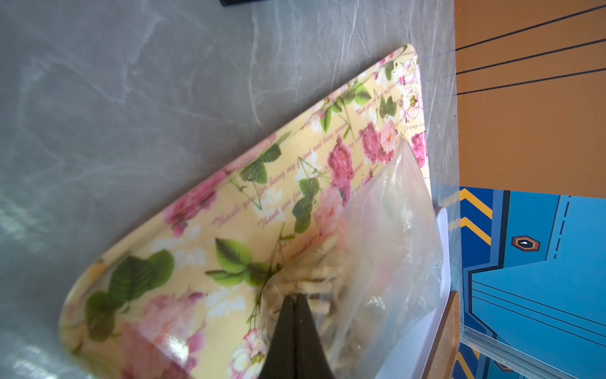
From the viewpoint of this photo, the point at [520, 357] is 25.4 in away.
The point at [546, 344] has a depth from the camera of 22.7 in.
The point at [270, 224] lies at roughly 5.0 in from the camera.
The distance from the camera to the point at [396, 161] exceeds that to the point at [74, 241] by 5.9 in.
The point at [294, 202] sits 5.4 in from the camera.
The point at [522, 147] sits 15.0 in from the camera.
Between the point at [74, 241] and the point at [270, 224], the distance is 3.2 in.
